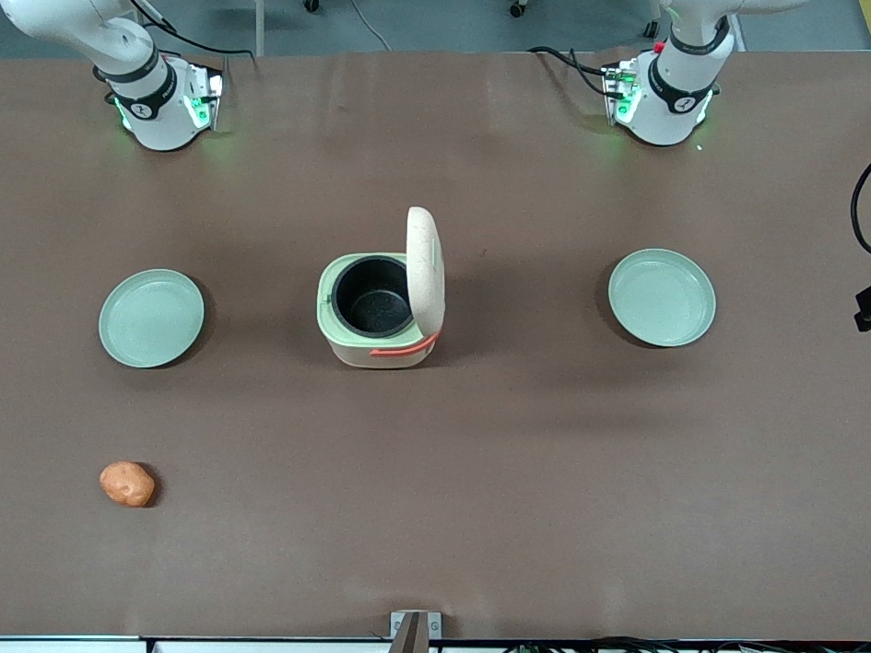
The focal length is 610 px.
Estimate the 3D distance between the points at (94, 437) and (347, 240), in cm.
59.0
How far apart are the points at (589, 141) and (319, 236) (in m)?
0.606
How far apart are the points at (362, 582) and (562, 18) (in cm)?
237.1
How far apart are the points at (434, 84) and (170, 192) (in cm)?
61.3
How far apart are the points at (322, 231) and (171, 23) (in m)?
1.839
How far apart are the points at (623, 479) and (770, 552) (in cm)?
25.4
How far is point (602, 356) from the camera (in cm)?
111.2
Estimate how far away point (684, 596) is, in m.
0.972
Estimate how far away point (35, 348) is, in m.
1.144
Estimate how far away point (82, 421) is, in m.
1.094
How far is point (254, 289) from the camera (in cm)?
118.5
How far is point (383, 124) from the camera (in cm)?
129.7
